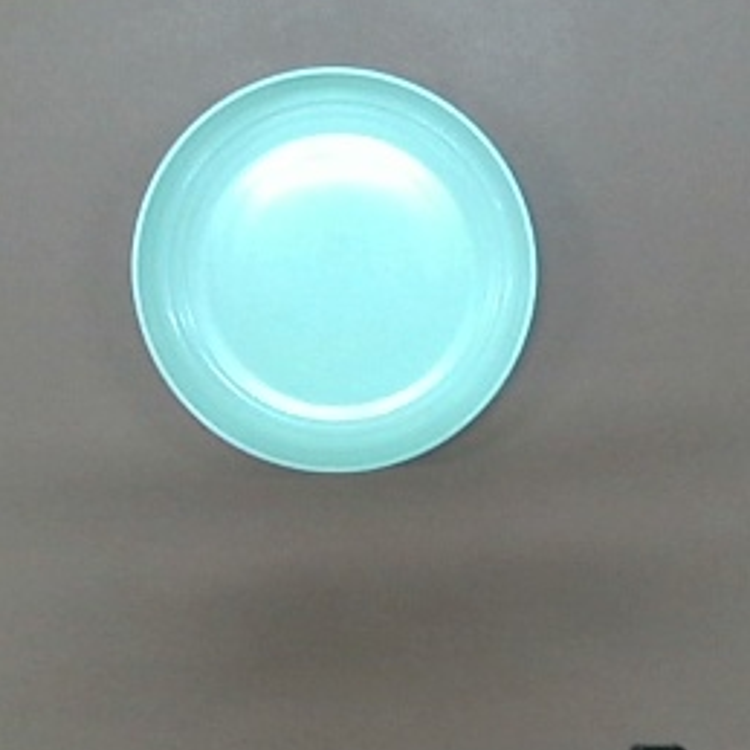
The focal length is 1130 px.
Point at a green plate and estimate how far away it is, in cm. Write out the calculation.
Pixel: (334, 259)
Edge pixels: (334, 68), (334, 470)
Size in the image = 470 - 68 = 402 px
Real size ≈ 19.7 cm
Depth = focal length · real size / size in the image = 1130 · 19.7 / 402 = 55.4 cm
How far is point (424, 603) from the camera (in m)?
0.591
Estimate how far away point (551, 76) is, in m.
0.558
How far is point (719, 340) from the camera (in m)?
0.571
